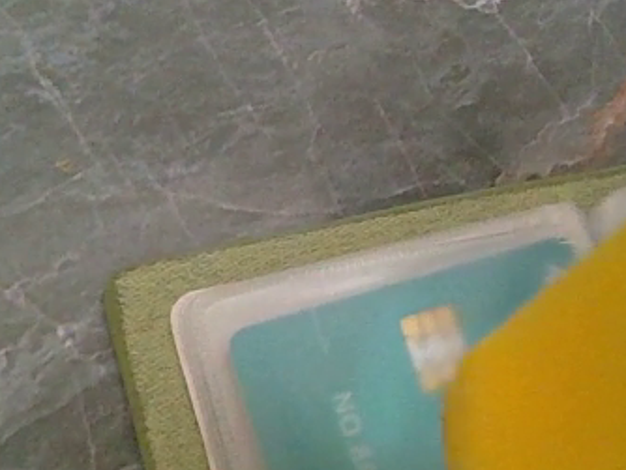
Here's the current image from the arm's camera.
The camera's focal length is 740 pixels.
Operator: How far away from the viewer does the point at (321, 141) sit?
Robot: 0.114 m
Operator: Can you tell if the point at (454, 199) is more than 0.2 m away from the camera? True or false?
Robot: false
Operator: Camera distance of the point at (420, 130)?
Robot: 0.120 m
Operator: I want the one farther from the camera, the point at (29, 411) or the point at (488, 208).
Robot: the point at (488, 208)
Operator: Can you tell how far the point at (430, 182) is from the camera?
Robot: 0.118 m
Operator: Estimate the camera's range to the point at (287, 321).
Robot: 0.098 m
